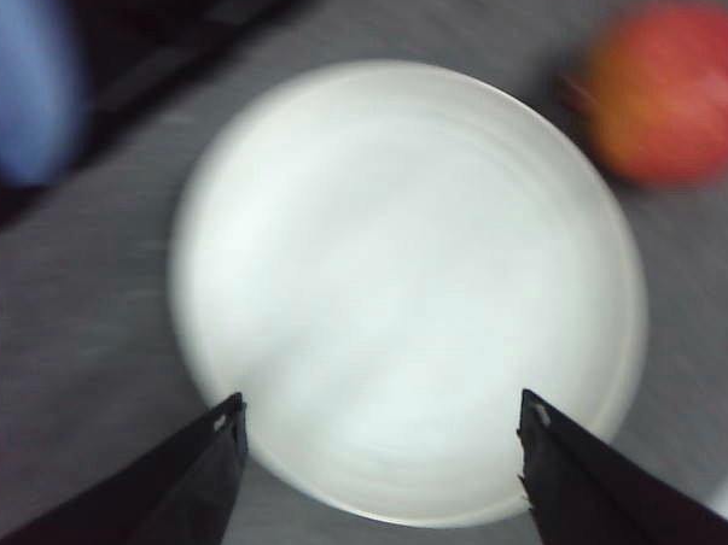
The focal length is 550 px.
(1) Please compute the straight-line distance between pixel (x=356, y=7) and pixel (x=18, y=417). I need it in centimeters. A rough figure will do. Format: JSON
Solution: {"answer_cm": 26}
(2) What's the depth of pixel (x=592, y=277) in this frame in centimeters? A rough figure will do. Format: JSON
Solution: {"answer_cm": 28}
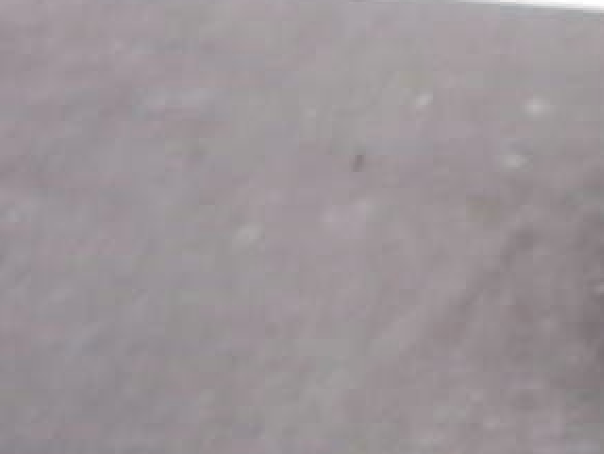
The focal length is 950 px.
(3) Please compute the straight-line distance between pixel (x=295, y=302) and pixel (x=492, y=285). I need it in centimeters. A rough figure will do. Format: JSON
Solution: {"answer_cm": 8}
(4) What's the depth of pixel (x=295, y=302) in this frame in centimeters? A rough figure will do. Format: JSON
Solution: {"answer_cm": 37}
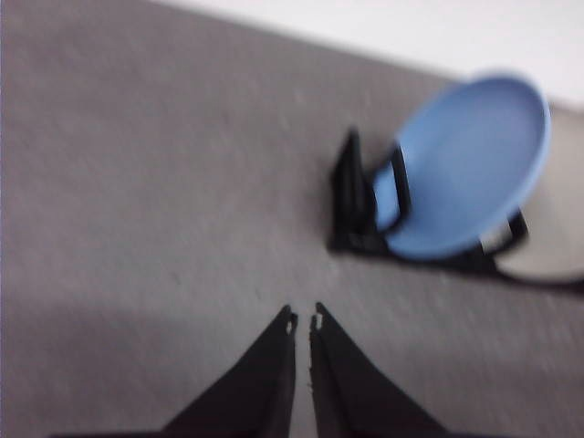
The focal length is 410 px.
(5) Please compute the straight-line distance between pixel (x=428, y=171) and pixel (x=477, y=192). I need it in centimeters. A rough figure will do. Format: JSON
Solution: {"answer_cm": 9}
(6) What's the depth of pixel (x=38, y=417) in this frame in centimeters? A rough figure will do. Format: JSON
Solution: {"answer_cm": 28}
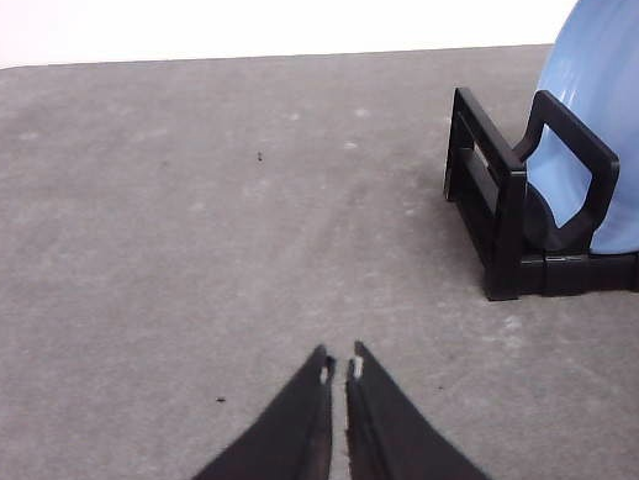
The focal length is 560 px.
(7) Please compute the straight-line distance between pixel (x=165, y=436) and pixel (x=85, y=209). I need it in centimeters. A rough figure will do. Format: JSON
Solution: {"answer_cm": 22}
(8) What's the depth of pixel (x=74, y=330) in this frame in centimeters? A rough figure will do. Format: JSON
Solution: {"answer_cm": 30}
